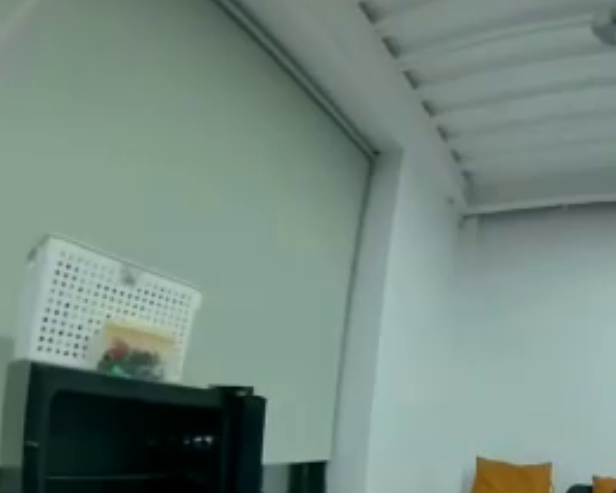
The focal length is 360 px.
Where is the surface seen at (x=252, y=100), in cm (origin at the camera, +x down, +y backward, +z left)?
(-61.7, -163.9, 25.3)

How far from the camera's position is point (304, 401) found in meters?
1.538

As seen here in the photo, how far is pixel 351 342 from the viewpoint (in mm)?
1771

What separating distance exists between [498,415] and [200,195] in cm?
208.9

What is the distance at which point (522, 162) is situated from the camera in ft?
7.748

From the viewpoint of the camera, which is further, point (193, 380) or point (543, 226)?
point (543, 226)

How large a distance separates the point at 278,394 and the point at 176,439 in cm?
83.5

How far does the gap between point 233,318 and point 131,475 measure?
80.6cm

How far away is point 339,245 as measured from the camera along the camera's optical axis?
1.923 meters

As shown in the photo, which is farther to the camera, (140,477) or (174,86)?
(174,86)

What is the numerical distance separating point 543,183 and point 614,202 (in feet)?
1.832

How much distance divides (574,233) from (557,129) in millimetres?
757

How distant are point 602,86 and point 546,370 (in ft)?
5.910

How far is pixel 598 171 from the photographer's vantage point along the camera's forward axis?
2.107 m

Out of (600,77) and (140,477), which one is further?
(600,77)

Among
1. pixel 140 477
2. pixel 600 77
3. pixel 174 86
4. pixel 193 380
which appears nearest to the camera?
pixel 140 477

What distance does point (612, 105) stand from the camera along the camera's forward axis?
5.428 feet

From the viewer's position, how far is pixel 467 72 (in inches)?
75.52

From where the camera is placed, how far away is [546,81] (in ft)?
5.764

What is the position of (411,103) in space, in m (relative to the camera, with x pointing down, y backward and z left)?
(-0.887, -2.162, -0.562)

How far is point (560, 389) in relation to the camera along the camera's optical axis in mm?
1725

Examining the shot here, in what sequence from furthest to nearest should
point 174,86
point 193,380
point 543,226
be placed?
point 543,226 > point 174,86 > point 193,380

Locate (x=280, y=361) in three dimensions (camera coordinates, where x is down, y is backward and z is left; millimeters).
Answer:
(466, -1497, 130)
